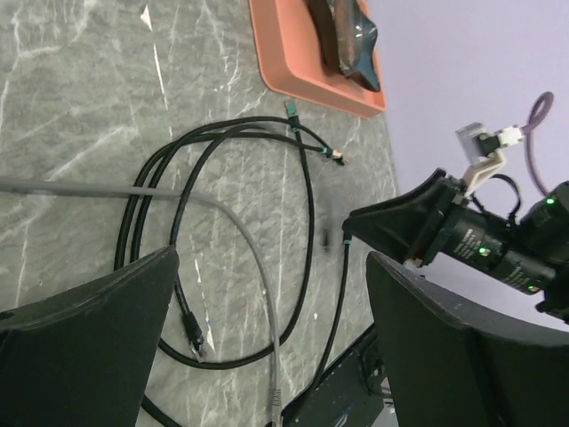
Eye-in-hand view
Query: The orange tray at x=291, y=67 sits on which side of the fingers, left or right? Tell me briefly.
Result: Right, I think.
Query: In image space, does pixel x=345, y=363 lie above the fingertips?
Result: No.
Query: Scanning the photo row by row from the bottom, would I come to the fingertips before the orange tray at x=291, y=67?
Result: Yes.
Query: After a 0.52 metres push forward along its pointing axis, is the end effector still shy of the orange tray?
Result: no
